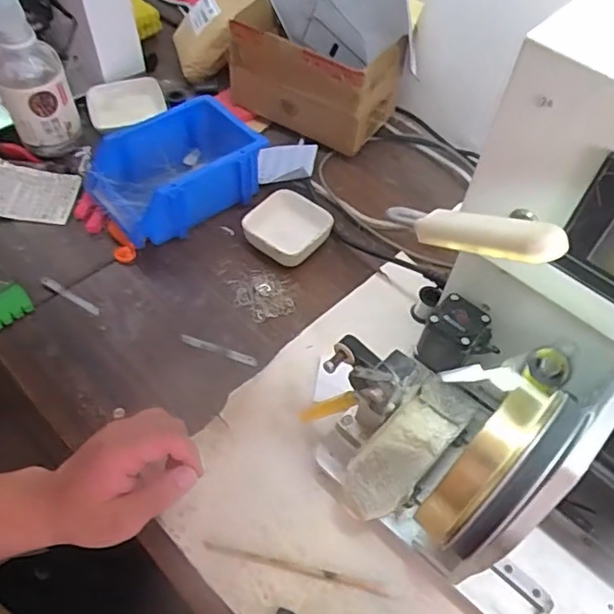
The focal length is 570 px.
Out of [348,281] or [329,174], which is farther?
[329,174]

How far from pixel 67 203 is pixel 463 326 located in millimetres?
478

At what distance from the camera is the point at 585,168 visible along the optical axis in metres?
0.32

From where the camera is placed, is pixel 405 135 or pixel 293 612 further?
pixel 405 135

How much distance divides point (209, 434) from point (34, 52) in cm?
46.5

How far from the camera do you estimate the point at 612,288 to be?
34.5cm

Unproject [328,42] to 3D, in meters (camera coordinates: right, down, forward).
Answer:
(0.030, -0.370, 0.803)

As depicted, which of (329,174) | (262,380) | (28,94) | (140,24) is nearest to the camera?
(262,380)

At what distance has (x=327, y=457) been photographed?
0.50m

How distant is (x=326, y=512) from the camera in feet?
1.62

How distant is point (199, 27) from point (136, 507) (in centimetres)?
69.2

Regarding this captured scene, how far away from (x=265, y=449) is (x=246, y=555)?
0.304 feet

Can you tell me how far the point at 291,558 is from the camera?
47.0cm

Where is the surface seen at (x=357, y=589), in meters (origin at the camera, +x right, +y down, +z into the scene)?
(0.040, 0.224, 0.457)

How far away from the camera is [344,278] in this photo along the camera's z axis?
65.0 centimetres

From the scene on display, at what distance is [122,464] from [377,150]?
56.2 cm

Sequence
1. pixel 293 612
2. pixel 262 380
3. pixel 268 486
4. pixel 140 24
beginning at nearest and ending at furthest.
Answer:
pixel 293 612 → pixel 268 486 → pixel 262 380 → pixel 140 24

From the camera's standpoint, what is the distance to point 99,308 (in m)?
0.60

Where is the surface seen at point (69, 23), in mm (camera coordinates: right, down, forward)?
(-317, -378, 766)

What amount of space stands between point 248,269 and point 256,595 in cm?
33.7

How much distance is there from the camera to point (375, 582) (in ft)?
1.50

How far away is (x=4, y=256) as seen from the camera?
0.64 metres

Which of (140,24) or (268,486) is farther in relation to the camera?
(140,24)
